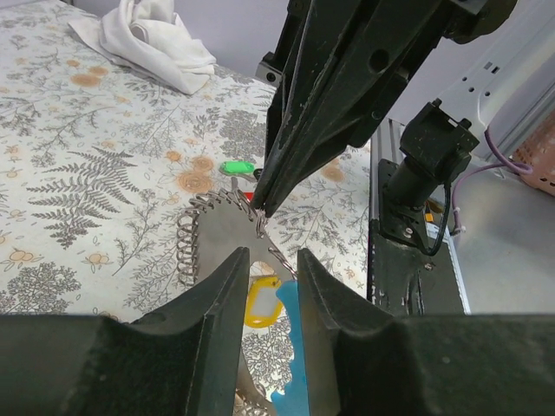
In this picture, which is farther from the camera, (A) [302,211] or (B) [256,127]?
(B) [256,127]

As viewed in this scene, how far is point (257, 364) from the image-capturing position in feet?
0.93

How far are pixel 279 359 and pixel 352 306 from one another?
9.17 inches

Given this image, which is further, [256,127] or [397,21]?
[256,127]

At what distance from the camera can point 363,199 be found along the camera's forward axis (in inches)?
19.92

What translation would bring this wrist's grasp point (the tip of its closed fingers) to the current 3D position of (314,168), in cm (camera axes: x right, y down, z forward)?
(2.2, -4.2, 2.9)

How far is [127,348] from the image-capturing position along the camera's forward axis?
1.52 inches

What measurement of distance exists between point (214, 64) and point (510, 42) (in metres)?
0.52

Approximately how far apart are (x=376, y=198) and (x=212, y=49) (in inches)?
19.98

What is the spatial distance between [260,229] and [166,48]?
1.746 ft

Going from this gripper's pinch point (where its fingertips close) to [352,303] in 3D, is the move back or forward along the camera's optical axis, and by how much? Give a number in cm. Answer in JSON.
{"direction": "back", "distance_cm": 6.3}

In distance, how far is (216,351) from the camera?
73mm

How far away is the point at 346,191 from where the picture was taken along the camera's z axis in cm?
50.7

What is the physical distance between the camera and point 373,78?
0.462 ft

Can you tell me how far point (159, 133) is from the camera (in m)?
0.47

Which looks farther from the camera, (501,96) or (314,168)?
(501,96)

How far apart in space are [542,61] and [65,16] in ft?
2.57

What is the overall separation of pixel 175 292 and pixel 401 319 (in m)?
0.30

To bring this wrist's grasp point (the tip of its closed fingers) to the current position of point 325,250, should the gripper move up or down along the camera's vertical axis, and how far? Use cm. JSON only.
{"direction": "down", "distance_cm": 2.8}

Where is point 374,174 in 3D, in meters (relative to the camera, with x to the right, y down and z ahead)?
(0.159, -0.063, 0.567)

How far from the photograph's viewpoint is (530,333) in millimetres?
33

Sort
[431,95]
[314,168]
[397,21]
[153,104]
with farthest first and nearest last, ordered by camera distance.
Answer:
[431,95] → [153,104] → [314,168] → [397,21]

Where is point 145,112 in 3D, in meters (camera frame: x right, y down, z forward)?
(-0.198, -0.148, 0.494)

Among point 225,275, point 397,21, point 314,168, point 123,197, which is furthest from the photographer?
point 123,197

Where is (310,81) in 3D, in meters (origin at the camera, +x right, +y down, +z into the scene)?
(0.013, -0.055, 0.142)

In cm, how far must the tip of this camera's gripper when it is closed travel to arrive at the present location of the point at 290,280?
3.2

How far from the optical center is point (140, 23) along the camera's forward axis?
21.70 inches
